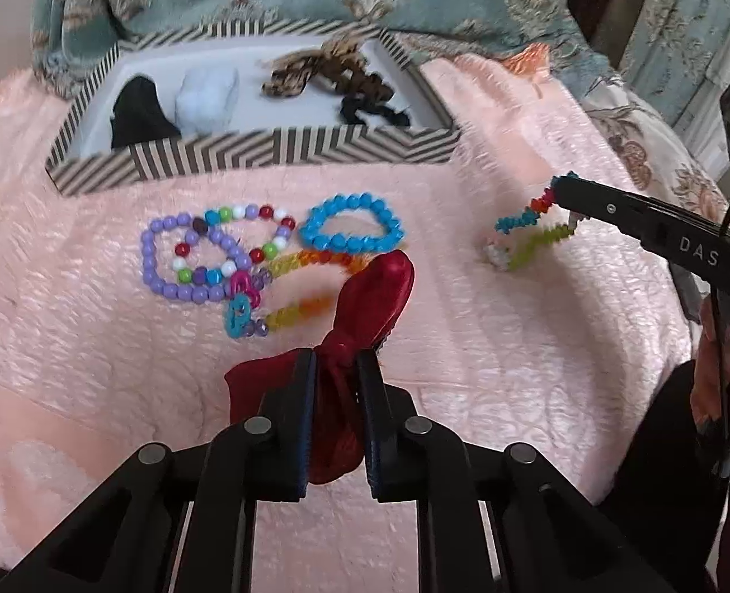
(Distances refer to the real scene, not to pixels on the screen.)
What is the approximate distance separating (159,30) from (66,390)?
425mm

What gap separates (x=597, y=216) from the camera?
0.497 ft

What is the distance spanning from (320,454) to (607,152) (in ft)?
1.690

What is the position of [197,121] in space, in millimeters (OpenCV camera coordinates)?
(-124, -132, 214)

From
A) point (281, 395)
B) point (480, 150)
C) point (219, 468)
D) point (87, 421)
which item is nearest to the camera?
point (219, 468)

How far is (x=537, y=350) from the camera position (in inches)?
7.85

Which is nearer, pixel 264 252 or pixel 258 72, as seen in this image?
pixel 264 252

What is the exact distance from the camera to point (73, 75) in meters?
0.231

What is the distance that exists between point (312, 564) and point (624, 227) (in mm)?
218

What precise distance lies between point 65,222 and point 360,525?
269 mm

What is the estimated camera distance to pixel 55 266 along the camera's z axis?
156mm

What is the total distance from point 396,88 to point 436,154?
11.8 centimetres

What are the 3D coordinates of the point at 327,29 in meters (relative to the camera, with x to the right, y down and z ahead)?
(-0.037, -0.317, 0.320)

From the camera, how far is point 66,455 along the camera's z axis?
112 millimetres

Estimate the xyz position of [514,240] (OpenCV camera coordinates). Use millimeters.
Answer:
(109, -40, 233)

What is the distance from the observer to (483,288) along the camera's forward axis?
8.48 inches

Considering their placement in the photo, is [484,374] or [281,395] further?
[484,374]

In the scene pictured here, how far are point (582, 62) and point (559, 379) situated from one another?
2.031 feet

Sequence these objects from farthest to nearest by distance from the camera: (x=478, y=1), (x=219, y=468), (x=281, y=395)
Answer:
(x=478, y=1), (x=281, y=395), (x=219, y=468)

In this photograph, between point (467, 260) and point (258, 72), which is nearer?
point (467, 260)

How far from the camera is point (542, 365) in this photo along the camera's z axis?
0.640 ft

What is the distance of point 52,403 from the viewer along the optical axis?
0.121 meters

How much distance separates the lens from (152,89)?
0.213 metres
